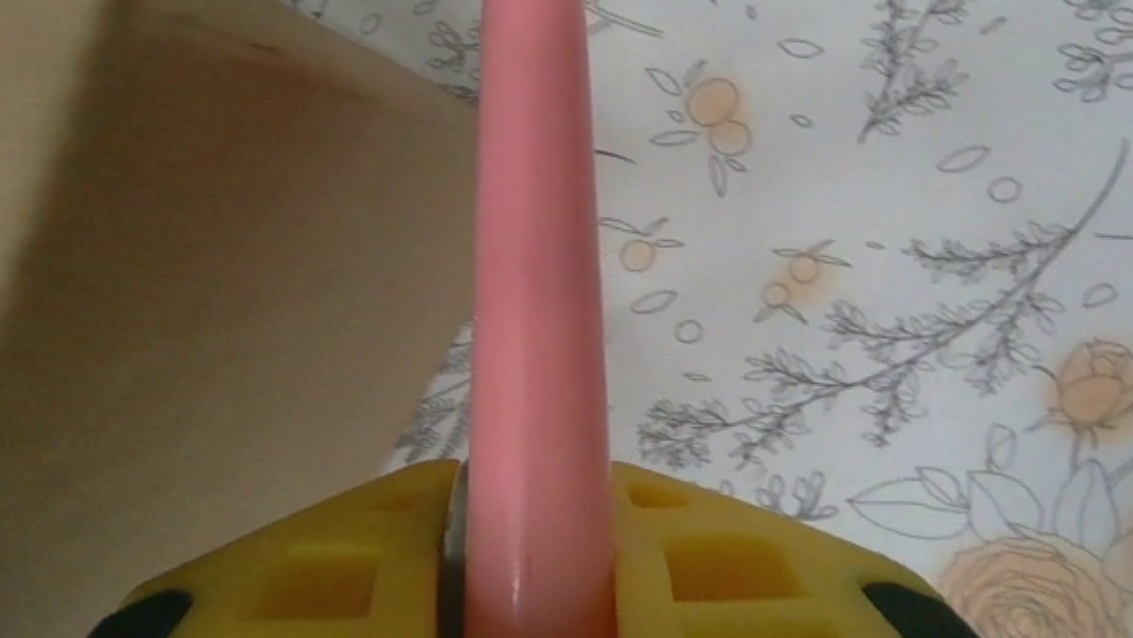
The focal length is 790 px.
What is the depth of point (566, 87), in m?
0.079
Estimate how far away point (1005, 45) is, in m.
0.180
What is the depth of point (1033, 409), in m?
0.177
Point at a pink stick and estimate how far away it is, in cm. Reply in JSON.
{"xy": [540, 518], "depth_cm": 6.4}
